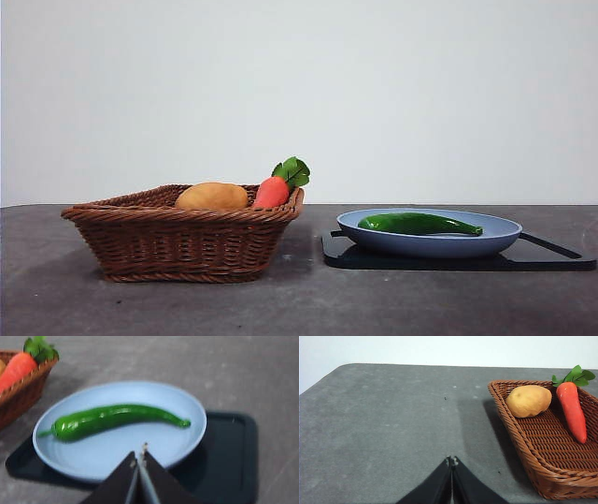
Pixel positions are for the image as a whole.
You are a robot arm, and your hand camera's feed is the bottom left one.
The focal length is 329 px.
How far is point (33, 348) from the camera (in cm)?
48.2
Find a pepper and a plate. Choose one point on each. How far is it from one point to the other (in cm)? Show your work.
Pepper: at (114, 418), depth ~ 40.1 cm
Plate: at (111, 456), depth ~ 36.6 cm
Difference in the image plane ~ 3.9 cm
Depth difference = 40.1 - 36.6 = 3.5 cm
Total distance = sqrt(difference in the image plane**2 + depth difference**2) = sqrt(3.9**2 + 3.5**2) = 5.2 cm
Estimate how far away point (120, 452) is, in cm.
37.0
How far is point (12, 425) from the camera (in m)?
0.452
